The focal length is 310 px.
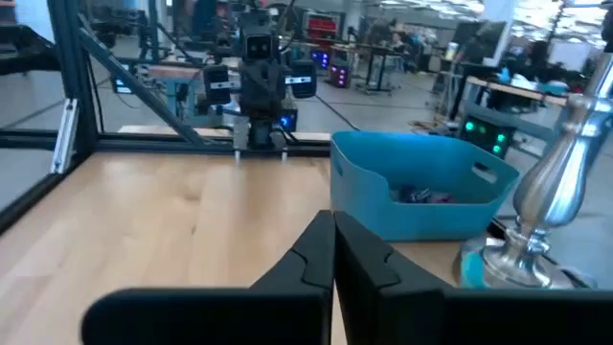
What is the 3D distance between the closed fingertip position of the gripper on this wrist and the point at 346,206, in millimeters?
365

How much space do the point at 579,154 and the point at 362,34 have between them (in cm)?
485.9

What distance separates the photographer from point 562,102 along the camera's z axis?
2749 mm

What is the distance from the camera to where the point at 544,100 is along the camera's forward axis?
9.579ft

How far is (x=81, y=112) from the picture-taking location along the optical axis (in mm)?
616

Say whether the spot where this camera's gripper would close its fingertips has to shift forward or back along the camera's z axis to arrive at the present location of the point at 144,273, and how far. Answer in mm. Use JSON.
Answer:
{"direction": "forward", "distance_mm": 249}

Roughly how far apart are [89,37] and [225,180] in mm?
363

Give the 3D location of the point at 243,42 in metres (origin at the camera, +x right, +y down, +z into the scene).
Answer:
(-0.104, -0.217, 0.523)

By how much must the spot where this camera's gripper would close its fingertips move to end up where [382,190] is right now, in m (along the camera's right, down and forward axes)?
(0.091, 0.006, 0.302)

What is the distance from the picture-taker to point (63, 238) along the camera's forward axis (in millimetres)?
398

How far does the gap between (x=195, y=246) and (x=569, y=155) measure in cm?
44.5

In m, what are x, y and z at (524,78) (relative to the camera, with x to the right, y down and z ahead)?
(2.443, -1.043, 3.445)

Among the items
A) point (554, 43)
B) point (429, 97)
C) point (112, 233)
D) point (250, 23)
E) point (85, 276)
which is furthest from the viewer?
point (429, 97)

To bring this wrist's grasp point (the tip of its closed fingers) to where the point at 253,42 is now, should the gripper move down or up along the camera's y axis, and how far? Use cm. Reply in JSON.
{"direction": "up", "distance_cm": 23.6}

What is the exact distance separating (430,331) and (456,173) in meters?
0.61

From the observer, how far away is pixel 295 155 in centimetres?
74.7

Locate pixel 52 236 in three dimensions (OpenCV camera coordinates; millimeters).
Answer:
(-328, 84, 400)

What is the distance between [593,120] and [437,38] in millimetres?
4980

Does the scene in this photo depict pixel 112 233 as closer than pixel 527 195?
No

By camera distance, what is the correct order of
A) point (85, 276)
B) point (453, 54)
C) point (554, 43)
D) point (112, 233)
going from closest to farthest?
1. point (85, 276)
2. point (112, 233)
3. point (554, 43)
4. point (453, 54)

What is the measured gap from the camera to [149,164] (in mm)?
622

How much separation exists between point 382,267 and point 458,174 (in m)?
0.59

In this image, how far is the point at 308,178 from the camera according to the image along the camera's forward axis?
25.27 inches

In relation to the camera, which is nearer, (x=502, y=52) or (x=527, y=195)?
(x=527, y=195)

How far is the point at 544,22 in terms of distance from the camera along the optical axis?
3.54 m

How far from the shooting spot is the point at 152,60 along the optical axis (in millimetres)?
1897

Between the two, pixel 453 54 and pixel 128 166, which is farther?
pixel 453 54
